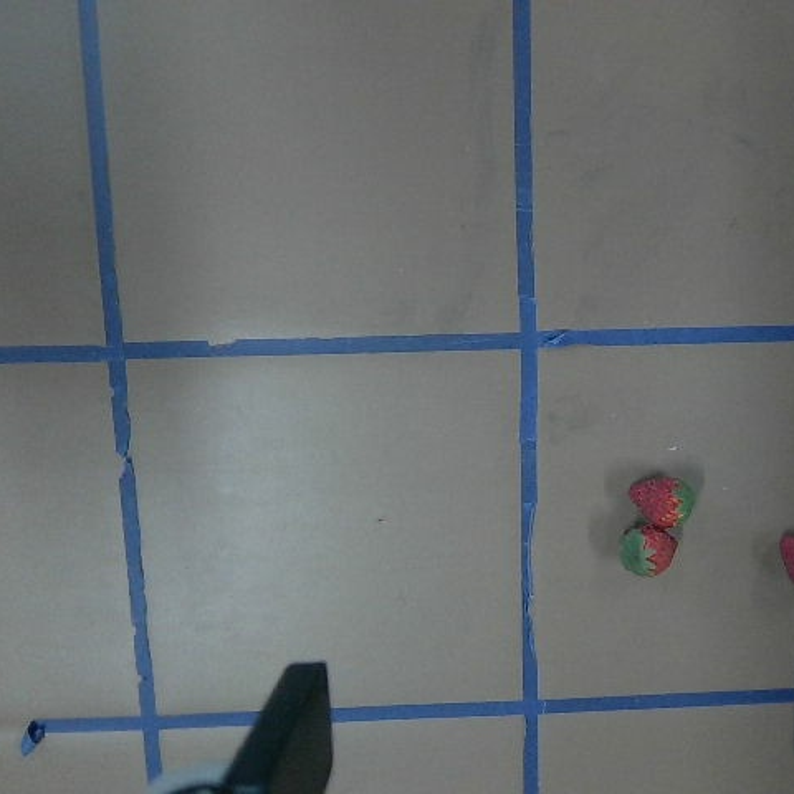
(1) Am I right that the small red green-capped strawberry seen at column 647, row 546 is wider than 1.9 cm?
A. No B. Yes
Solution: B.
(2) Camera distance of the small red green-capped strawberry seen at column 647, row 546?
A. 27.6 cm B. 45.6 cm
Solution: B.
